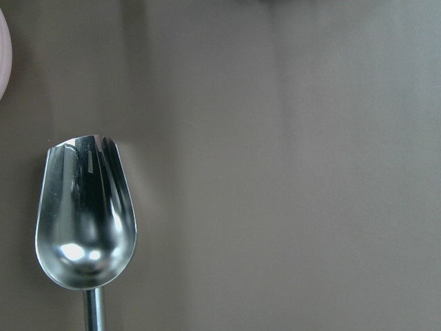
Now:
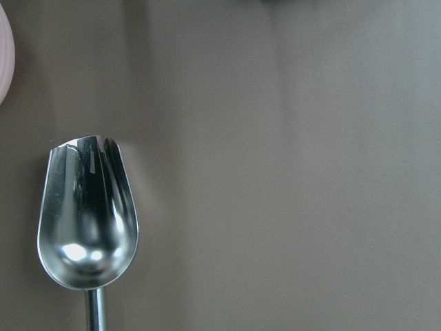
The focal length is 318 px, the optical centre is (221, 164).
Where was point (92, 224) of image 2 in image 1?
[90, 224]
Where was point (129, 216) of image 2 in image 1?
[128, 215]
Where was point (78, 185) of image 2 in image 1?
[76, 185]
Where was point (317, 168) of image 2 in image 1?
[316, 167]
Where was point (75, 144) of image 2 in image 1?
[73, 143]
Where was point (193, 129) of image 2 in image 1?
[192, 128]
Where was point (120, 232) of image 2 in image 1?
[119, 231]
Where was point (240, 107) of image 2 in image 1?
[238, 106]
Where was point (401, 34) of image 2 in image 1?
[400, 32]
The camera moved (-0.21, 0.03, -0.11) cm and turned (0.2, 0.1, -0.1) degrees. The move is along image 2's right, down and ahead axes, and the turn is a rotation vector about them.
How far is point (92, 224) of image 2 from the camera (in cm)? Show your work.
In image 1: (90, 224)
Lens distortion: small
Without the rotation = (90, 224) rotated by (-0.2, -0.1, 0.1) degrees = (89, 225)
Shift in x = 89 - 92 = -3 px, too small to triangulate
Estimated depth ~ 30.4 cm
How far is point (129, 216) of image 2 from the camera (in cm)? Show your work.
In image 1: (128, 215)
Lens distortion: small
Without the rotation = (128, 215) rotated by (-0.2, -0.1, 0.1) degrees = (127, 216)
Shift in x = 127 - 129 = -2 px, too small to triangulate
Estimated depth ~ 31.4 cm
